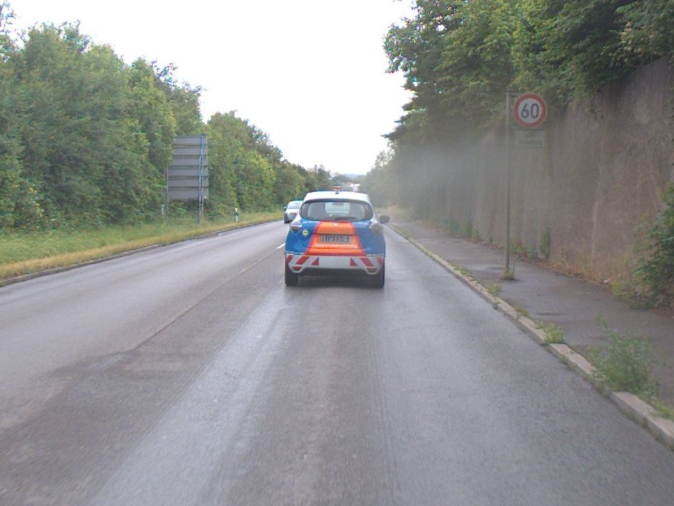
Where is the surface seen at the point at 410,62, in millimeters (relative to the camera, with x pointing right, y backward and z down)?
(3208, -48309, -7870)

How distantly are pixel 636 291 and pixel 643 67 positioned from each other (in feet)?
12.5

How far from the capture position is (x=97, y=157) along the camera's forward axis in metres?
47.0

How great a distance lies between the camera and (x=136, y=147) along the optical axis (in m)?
53.6

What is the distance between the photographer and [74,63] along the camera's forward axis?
139ft

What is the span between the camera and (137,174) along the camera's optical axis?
50.7 m

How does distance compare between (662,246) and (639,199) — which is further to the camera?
(639,199)

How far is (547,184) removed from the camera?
83.5ft

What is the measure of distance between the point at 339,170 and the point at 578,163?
616 centimetres

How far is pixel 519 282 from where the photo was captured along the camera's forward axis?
18664mm

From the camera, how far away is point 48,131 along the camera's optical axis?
41361 millimetres

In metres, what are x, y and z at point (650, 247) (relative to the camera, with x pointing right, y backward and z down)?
(4.59, -16.29, -0.08)

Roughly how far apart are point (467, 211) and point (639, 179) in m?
26.7

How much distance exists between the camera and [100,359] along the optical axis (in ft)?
34.4

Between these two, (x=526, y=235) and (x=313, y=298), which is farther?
(x=526, y=235)

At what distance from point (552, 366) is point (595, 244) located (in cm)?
1012

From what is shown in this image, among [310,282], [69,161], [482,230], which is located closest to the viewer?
[310,282]

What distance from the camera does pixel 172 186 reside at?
6222 centimetres

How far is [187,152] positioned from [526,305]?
161ft

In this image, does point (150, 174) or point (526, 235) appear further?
point (150, 174)

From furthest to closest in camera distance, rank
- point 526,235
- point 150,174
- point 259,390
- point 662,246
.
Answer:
point 150,174 > point 526,235 > point 662,246 > point 259,390

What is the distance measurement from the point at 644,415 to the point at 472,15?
34.3 meters

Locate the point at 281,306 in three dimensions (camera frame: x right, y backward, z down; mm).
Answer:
(-763, -15518, 700)
